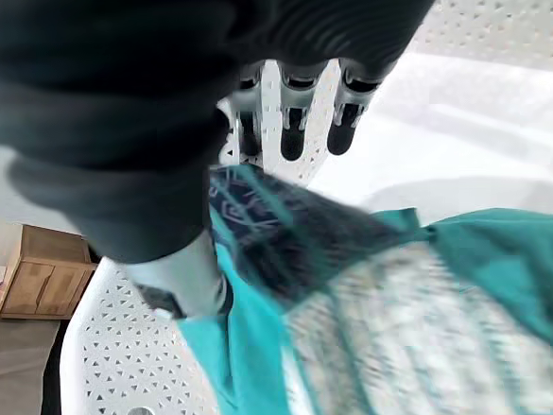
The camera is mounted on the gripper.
In camera coordinates, the surface at 216,183 has a depth of 14.5 centimetres.
From the lens, the surface at 457,294 is about 13.7 centimetres away.
The estimated depth of the surface at 207,245 from the camera is 8.3 centimetres.
The surface at 487,296 appears at a camera distance of 13.4 centimetres.
